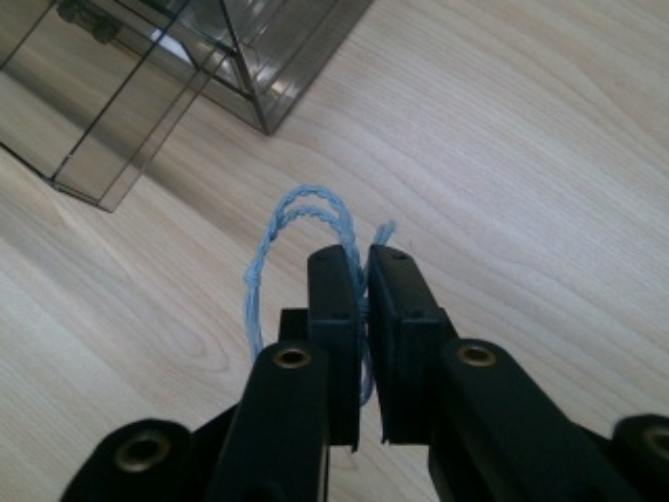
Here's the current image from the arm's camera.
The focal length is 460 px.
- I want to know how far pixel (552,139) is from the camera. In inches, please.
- Approximately 9.5 in
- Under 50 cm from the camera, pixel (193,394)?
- Yes
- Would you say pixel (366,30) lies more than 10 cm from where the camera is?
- Yes
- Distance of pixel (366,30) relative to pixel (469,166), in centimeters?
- Approximately 9.8 cm
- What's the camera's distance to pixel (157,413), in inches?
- Approximately 8.6 in
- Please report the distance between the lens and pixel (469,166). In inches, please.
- Approximately 9.4 in
